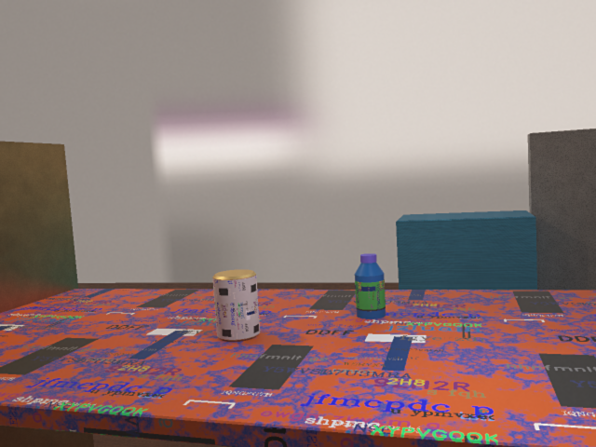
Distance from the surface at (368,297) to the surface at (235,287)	25.2 centimeters
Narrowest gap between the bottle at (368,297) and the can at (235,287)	18.9 centimeters
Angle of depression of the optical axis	5°
